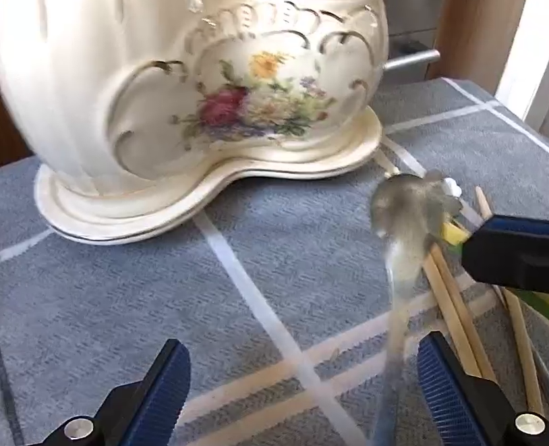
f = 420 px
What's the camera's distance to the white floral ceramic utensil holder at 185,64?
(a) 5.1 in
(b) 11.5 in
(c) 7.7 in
(a) 5.1 in
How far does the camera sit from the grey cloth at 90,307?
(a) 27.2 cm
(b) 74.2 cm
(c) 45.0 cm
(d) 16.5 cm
(d) 16.5 cm
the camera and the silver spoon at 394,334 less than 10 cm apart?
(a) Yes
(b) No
(b) No
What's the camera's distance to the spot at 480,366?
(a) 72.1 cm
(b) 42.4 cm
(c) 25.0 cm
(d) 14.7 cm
(d) 14.7 cm
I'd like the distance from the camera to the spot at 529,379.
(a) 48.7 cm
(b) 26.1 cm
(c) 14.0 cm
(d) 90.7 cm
(c) 14.0 cm
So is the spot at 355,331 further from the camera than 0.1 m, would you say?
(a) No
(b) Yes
(b) Yes
